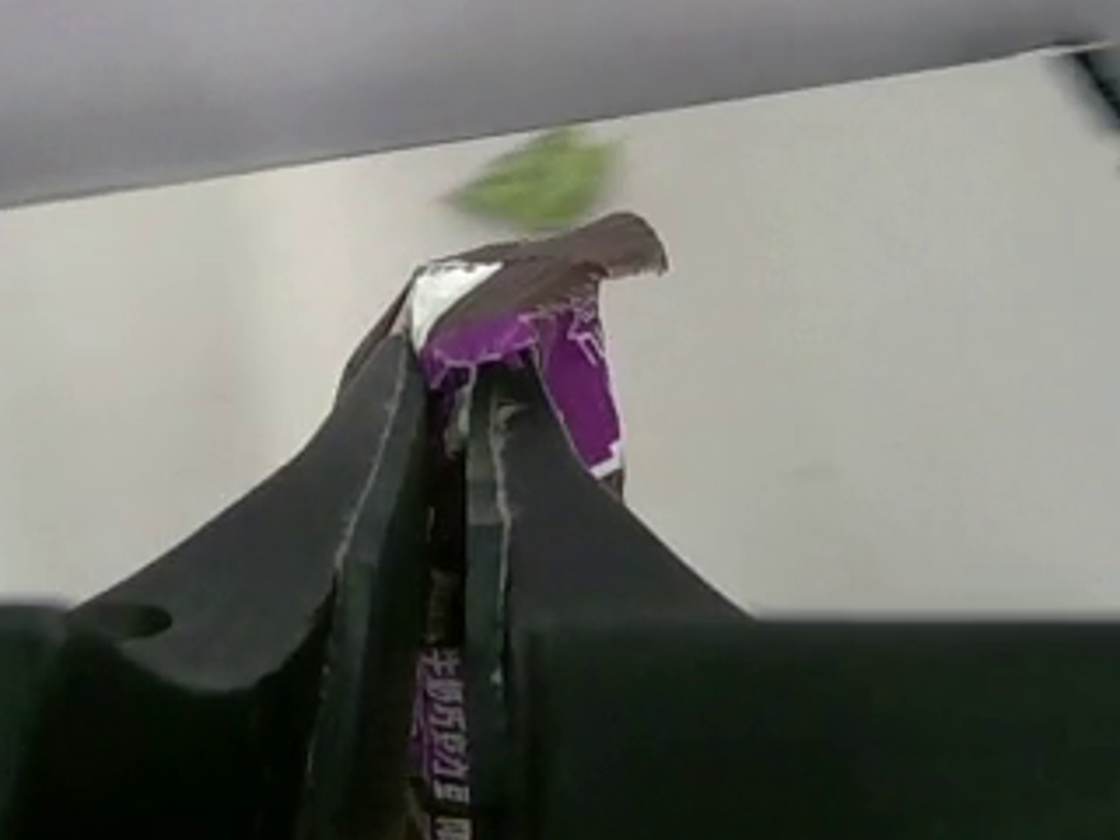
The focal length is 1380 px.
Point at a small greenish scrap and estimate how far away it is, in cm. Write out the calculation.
Position in the image: (551, 183)
Opposite edges: (481, 217), (612, 152)
Apparent span = sqrt((612 - 481)^2 + (217 - 152)^2) = 146 px
Physical span ≈ 8.2 cm
Distance = focal length * physical span / apparent span = 1380 * 8.2 / 146 = 77.5 cm
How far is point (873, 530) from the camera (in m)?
0.627
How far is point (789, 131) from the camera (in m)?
0.802
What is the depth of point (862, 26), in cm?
85.7
